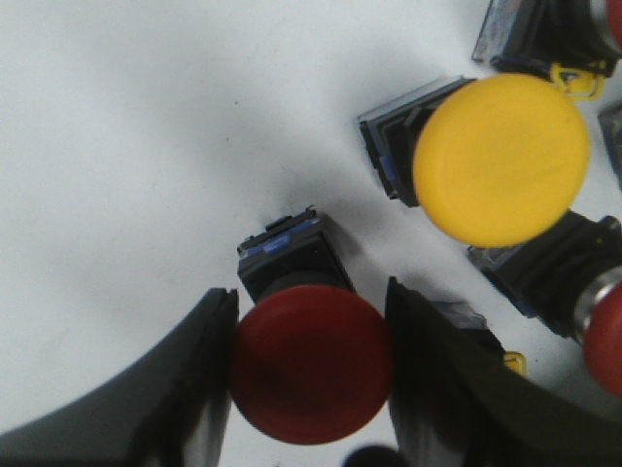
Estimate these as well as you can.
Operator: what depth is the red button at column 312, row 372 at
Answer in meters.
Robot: approx. 0.104 meters
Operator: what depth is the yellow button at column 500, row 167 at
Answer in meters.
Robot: approx. 0.103 meters
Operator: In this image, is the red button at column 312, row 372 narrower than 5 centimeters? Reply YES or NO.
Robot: YES
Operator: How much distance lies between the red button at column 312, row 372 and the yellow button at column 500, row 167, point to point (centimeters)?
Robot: approx. 6.0 centimeters
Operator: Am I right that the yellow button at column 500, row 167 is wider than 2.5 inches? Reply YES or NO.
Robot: NO
